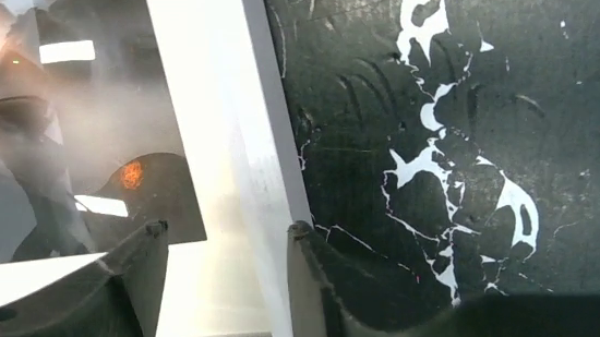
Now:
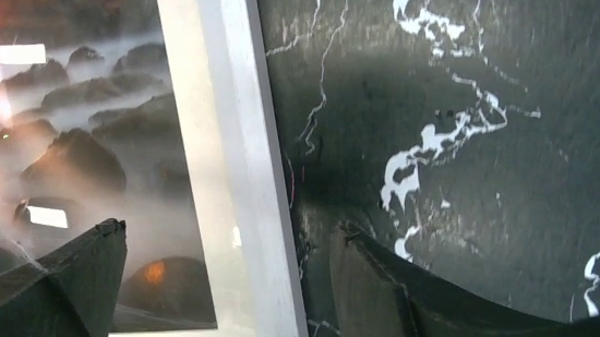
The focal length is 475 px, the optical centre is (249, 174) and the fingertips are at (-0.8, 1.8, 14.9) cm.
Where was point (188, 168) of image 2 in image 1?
[156, 39]
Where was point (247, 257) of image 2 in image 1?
[233, 152]
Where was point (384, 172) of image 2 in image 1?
[399, 15]
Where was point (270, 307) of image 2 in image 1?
[263, 214]
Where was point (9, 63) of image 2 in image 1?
out of view
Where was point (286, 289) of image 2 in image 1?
[280, 195]
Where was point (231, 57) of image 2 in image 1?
out of view
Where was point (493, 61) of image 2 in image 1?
out of view
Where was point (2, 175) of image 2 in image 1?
out of view
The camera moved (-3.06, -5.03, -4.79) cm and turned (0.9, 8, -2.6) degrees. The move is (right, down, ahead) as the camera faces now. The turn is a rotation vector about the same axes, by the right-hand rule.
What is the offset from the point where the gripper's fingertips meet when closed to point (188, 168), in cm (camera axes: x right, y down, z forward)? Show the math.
Same point in image 1: (156, 39)
Lens distortion: small
Without the rotation = (156, 39) rotated by (-0.9, -8, 2.6) degrees = (92, 36)
Parallax in y = 36 − 168 = -132 px
Pixels from centre = 36 − 174 = -138 px
Depth = (focal length × move down − pixels from centre × move ahead) ÷ parallax = (475 × (-5.03) − (-138) × (-4.79)) ÷ (-132) = (-2389.25 − 661.02) ÷ (-132) = -3050.27 ÷ (-132) = 23.1 cm
Right of the camera = (x − centre x) × depth ÷ focal length = (188 − 249) × 23.1 ÷ 475 = -3.0 cm
Down from the camera = (y − centre y) × depth ÷ focal length = (168 − 174) × 23.1 ÷ 475 = -0.3 cm
From the fingertips = (right, down, depth) − fingertips = (-3.0, -0.3, 23.1) − (-0.8, 1.8, 14.9) = (-2.2, -2.1, 8.2) cm
Between the fingers? no
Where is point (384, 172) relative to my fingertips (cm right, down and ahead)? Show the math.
Same point in image 1: (399, 15)
Lens distortion: small
Without the rotation = (399, 15) rotated by (-0.9, -8, 2.6) degrees = (335, 34)
Parallax in y = 34 − 172 = -138 px
Pixels from centre = 34 − 174 = -140 px
Depth = (focal length × move down − pixels from centre × move ahead) ÷ parallax = (475 × (-5.03) − (-140) × (-4.79)) ÷ (-138) = (-2389.25 − 670.6) ÷ (-138) = -3059.85 ÷ (-138) = 22.2 cm
Right of the camera = (x − centre x) × depth ÷ focal length = (384 − 249) × 22.2 ÷ 475 = 6.3 cm
Down from the camera = (y − centre y) × depth ÷ focal length = (172 − 174) × 22.2 ÷ 475 = -0.1 cm
From the fingertips = (right, down, depth) − fingertips = (6.3, -0.1, 22.2) − (-0.8, 1.8, 14.9) = (7.1, -1.9, 7.3) cm
Between the fingers? no
